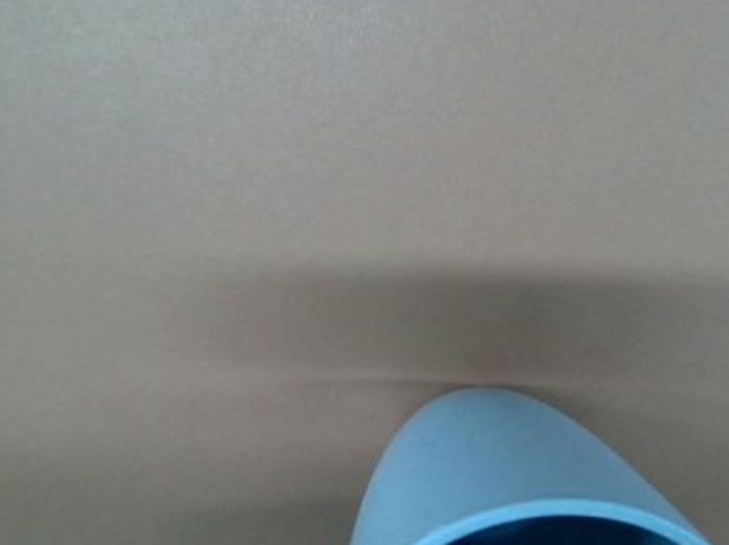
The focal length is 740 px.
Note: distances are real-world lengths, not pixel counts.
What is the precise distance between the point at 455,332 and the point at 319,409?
45 mm

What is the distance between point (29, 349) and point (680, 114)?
188 millimetres

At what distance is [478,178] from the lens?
0.641ft

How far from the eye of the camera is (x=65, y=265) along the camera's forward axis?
0.202 metres

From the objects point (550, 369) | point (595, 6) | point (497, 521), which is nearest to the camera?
point (497, 521)

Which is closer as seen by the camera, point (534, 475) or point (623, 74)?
point (534, 475)

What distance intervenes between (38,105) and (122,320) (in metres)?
0.060

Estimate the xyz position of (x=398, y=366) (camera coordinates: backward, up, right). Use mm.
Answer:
(-207, -27, 10)

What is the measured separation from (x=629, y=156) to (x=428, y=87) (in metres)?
0.056

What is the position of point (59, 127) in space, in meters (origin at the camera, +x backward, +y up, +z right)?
(-0.194, 0.037, -0.078)

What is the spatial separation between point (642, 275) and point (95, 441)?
0.163 meters

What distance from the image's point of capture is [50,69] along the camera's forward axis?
191 mm

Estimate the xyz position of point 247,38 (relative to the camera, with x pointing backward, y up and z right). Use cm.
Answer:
(-18.9, 5.8, -2.9)

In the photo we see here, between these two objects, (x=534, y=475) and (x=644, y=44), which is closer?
(x=534, y=475)

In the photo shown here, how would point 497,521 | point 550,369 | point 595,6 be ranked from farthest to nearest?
point 550,369
point 595,6
point 497,521

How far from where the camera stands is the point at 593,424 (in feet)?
0.691

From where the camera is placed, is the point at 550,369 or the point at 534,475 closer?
the point at 534,475

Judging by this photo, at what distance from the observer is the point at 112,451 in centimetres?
21.4

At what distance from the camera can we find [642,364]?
20.6 cm

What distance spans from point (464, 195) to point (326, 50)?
51 mm

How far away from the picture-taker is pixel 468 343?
0.673 ft

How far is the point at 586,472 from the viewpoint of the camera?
0.445ft

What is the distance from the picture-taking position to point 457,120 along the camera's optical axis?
0.192 metres
